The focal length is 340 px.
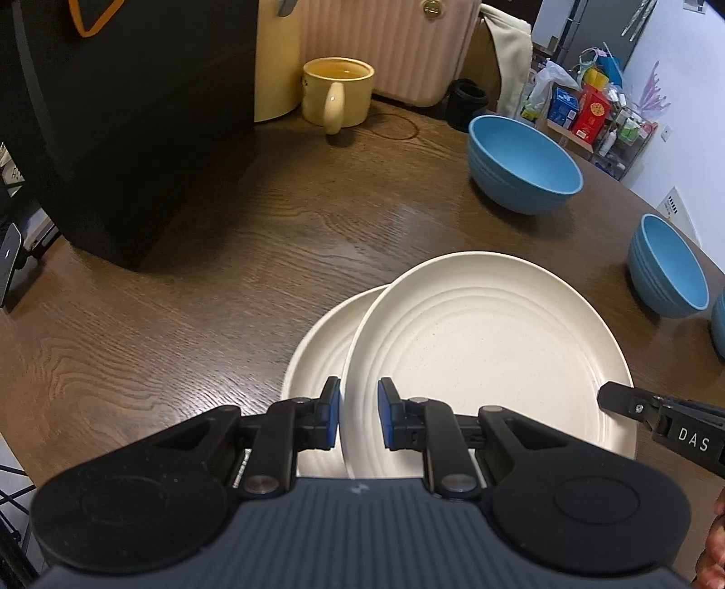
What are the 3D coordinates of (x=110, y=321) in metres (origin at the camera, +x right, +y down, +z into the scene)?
(-0.227, 0.019, 0.244)

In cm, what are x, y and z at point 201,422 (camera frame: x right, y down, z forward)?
(-4.4, 3.4, 8.2)

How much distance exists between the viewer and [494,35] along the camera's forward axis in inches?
19.33

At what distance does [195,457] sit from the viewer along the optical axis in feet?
0.205

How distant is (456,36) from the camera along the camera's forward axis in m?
0.347

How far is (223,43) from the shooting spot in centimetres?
24.2

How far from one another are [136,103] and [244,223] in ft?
0.531

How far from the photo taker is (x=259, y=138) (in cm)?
39.2

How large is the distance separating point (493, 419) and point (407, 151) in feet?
1.292

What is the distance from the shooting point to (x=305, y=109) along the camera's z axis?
1.340 ft

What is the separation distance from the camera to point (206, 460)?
62mm

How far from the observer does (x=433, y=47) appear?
367 mm

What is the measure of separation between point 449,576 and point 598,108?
2015 millimetres

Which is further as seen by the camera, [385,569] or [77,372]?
[77,372]

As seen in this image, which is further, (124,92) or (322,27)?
(322,27)

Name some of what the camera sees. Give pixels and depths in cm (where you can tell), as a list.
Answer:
- bowl (521, 167)
- black cup (467, 104): 42.0 cm
- wooden table (181, 295): 26.8 cm
- cream plate (490, 345): 19.3 cm

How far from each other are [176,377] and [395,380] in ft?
0.568

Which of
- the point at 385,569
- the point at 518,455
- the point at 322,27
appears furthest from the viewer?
the point at 322,27
